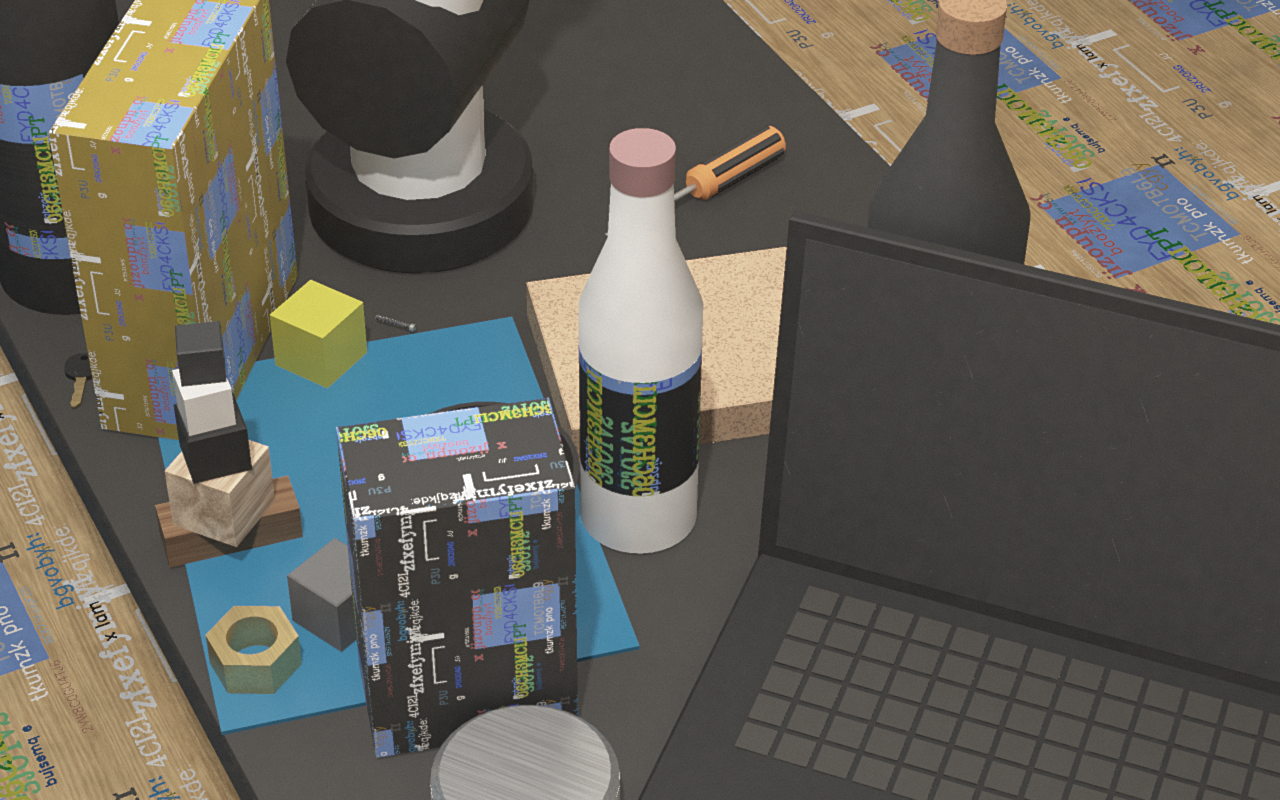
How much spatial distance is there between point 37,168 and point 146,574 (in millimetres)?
239

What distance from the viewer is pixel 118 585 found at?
215.0 cm

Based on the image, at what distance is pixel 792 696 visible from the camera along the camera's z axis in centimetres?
120.5

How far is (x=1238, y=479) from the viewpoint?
115.0 centimetres

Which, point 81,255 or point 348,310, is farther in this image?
point 348,310

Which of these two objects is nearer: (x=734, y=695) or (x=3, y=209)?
(x=734, y=695)

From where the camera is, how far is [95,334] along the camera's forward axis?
1310mm

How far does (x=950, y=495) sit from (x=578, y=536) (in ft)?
0.656

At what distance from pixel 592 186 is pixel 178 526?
0.375m

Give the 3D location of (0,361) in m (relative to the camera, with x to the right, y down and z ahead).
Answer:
(-0.594, -0.036, 2.364)

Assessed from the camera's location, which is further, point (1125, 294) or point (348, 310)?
point (348, 310)

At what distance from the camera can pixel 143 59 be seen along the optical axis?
50.09 inches

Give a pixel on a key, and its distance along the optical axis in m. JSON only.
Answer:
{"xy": [79, 374], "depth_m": 1.388}

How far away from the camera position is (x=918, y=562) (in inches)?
48.93

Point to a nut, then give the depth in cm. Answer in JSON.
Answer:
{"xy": [249, 633], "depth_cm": 123.4}

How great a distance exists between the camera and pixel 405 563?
1.108 m

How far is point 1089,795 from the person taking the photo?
116.1 centimetres

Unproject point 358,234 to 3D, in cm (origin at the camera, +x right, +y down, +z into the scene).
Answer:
(-16.0, -9.4, 144.6)

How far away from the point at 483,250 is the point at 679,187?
0.446ft
